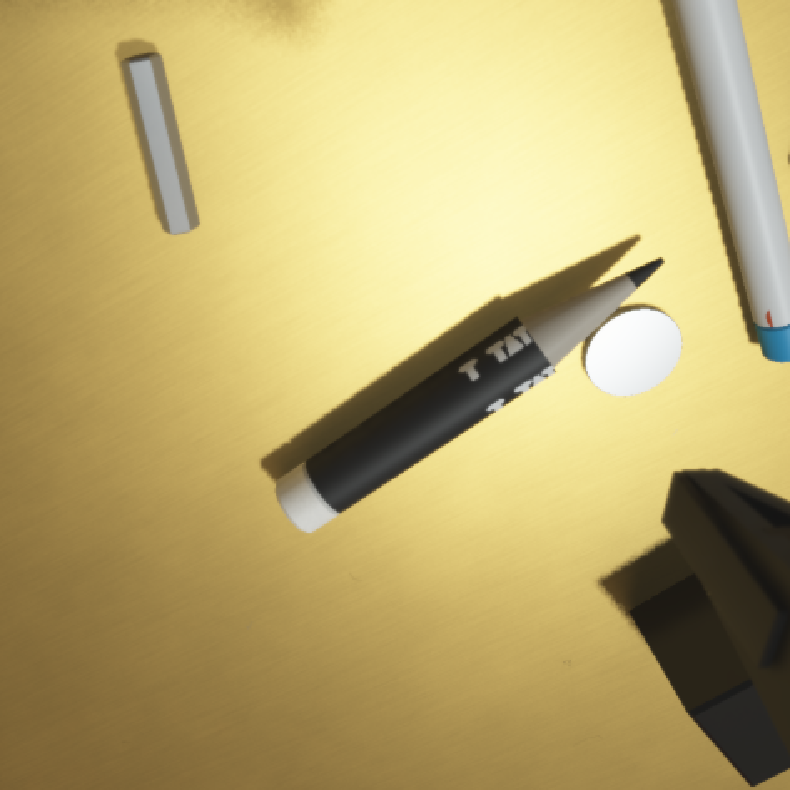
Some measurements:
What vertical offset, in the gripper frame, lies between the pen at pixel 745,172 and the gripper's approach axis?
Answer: up by 1.0 cm
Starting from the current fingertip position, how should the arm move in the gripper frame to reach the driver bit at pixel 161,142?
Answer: left by 0.8 cm, up by 1.7 cm, forward by 9.4 cm
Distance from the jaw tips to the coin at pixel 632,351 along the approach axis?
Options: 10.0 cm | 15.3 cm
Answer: 10.0 cm
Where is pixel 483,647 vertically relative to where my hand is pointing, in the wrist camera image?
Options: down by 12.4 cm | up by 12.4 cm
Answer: down by 12.4 cm
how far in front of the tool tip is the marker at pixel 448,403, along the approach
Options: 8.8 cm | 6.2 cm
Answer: 8.8 cm
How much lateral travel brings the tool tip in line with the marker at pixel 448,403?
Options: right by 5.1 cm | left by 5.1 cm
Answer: right by 5.1 cm
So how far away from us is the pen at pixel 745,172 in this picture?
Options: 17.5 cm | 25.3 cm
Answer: 17.5 cm
